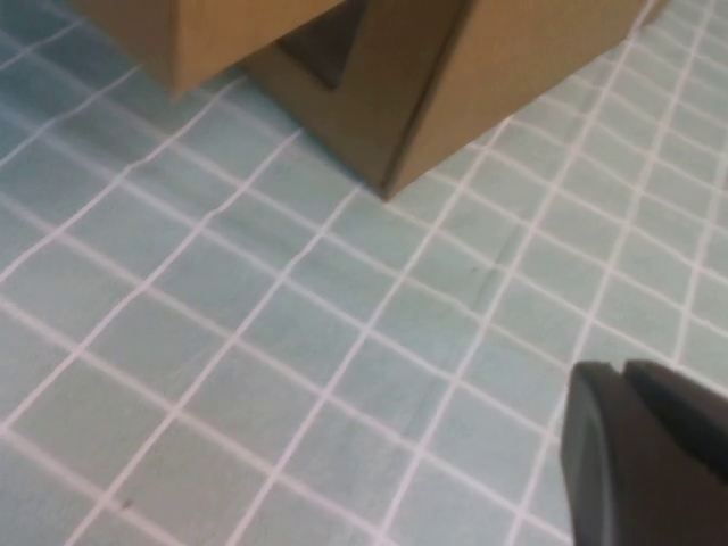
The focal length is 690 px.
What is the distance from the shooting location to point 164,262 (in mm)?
315

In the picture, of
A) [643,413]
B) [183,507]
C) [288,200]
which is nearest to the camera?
[643,413]

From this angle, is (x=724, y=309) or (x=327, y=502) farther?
(x=724, y=309)

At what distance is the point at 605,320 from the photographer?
36.1 cm

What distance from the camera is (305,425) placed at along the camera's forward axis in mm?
285

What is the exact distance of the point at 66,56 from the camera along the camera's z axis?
1.235 feet

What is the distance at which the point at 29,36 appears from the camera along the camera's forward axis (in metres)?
0.377

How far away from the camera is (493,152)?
418 mm

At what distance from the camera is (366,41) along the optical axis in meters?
0.323

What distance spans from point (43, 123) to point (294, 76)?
129 mm

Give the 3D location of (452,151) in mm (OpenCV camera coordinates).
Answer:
(57, -76, 403)

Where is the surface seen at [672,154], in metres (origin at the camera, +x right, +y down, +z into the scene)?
(0.212, -0.085, 0.464)

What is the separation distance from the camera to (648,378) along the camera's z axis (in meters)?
0.105

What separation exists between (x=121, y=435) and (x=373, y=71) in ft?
0.650

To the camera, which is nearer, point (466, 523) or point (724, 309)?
point (466, 523)

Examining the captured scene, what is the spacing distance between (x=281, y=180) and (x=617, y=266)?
0.192 metres

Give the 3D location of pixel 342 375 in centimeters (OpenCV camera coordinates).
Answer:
(-0.5, 4.2, 30.3)

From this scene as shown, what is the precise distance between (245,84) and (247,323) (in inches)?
6.43

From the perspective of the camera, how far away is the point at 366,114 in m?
0.346

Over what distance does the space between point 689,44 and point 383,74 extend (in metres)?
0.359

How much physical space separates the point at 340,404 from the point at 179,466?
7.1 cm

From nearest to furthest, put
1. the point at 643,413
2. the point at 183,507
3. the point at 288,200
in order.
the point at 643,413 < the point at 183,507 < the point at 288,200

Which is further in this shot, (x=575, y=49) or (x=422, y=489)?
(x=575, y=49)
